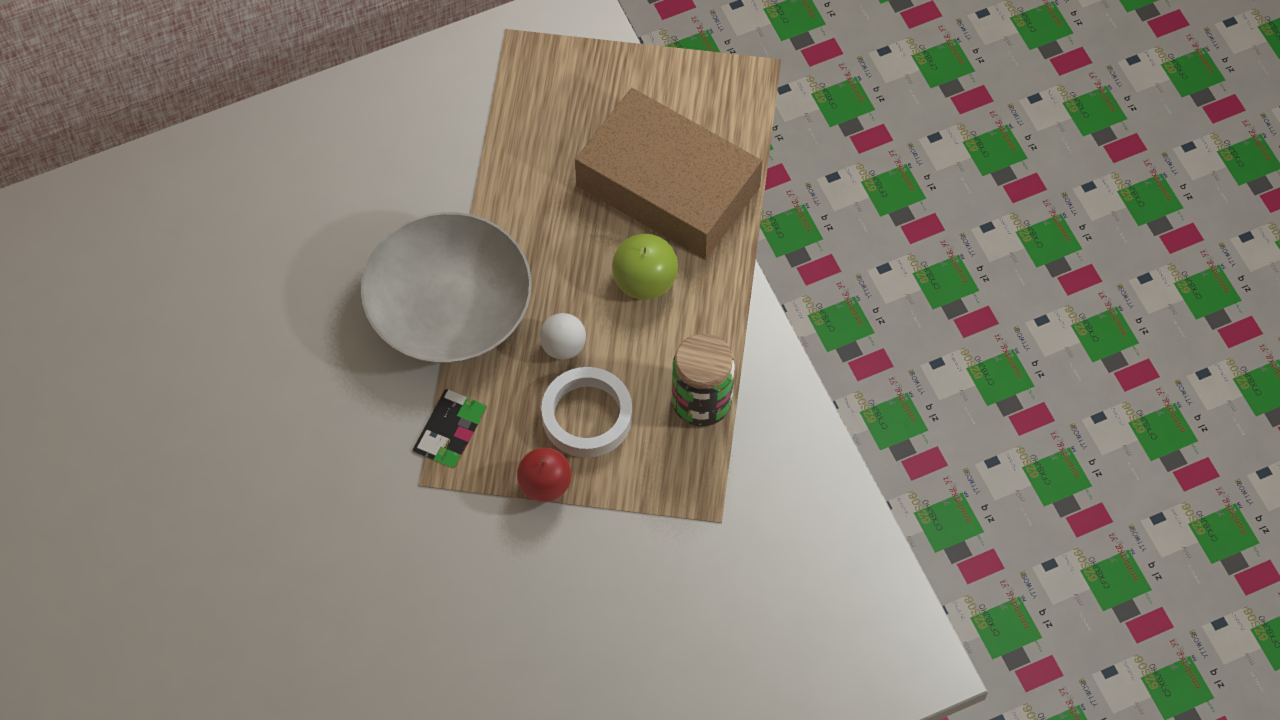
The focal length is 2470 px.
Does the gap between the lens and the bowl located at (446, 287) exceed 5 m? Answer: Nope.
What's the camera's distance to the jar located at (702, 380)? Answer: Approx. 2.70 m.
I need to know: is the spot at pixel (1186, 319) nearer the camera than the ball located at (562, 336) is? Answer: Nope.
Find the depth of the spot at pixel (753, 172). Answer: Approx. 2.88 m.
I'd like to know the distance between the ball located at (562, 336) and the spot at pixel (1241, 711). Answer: Approx. 1.19 m.
